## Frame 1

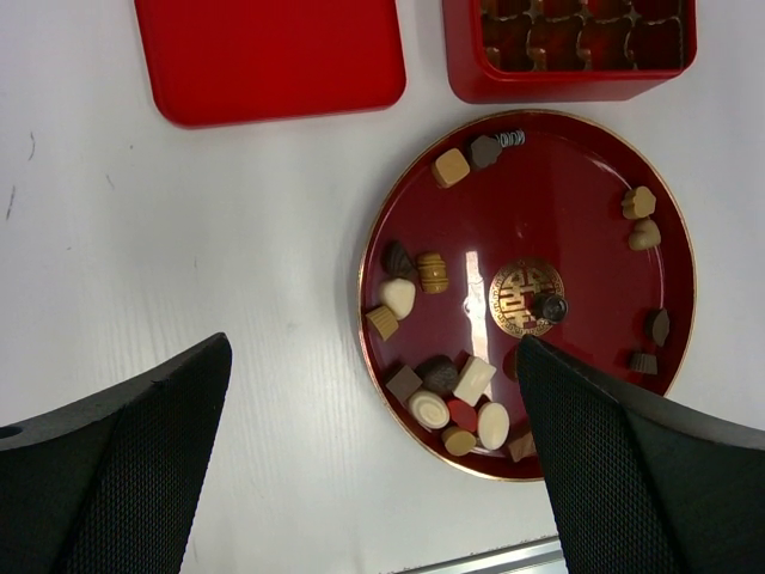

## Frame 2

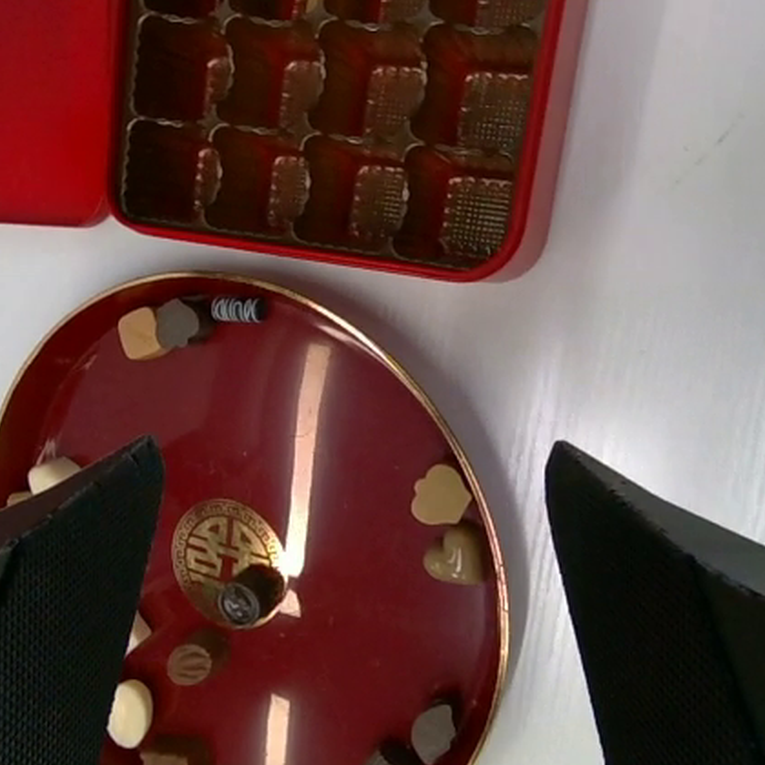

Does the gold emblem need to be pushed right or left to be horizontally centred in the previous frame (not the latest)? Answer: left
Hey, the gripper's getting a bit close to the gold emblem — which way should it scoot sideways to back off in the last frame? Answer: right
